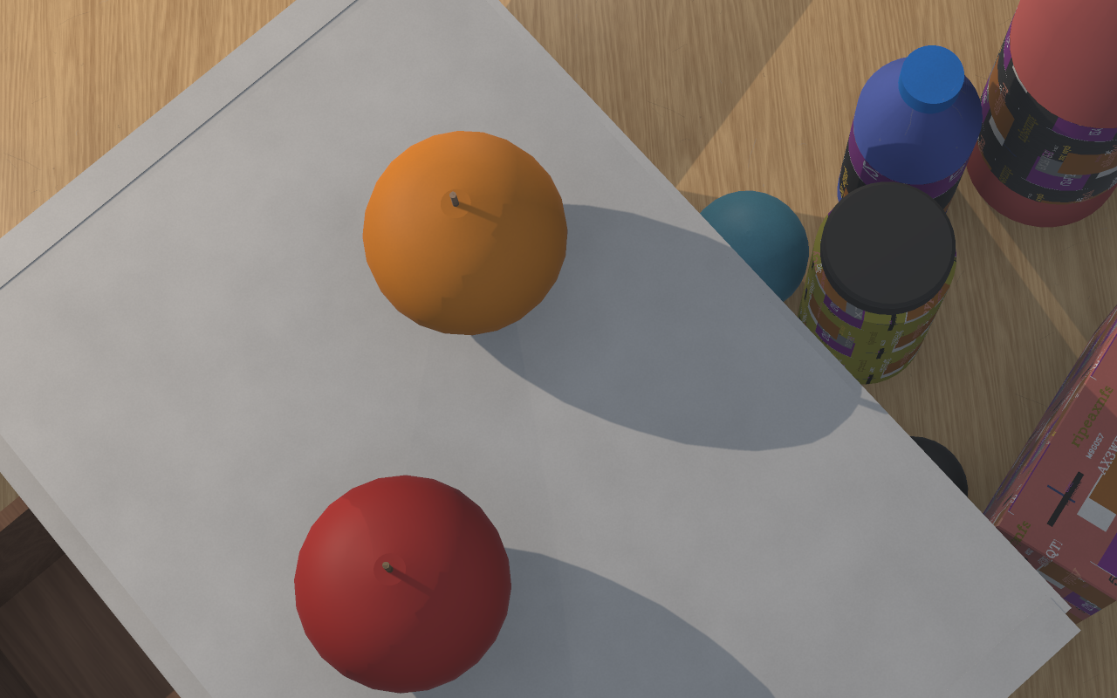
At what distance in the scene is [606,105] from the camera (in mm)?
1145

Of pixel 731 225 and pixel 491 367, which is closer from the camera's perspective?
pixel 491 367

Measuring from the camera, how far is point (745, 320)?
803 millimetres

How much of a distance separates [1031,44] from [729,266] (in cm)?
22.6

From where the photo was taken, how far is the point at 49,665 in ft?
3.483

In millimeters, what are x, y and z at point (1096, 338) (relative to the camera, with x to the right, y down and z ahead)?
(278, -6, 1033)

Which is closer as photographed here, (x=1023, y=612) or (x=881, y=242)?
(x=1023, y=612)

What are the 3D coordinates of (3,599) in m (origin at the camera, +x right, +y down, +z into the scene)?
(-0.296, 0.134, 1.064)

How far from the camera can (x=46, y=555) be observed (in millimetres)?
1058

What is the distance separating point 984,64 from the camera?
1.139 metres

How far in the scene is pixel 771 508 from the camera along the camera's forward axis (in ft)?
2.572

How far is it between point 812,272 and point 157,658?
378 mm

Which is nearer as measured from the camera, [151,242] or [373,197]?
[373,197]

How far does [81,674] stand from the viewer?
3.476 ft

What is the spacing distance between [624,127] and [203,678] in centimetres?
47.6

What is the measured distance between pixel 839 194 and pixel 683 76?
11.4 cm

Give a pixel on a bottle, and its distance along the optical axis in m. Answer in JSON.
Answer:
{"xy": [914, 126], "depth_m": 0.977}

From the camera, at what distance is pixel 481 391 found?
80.2 centimetres
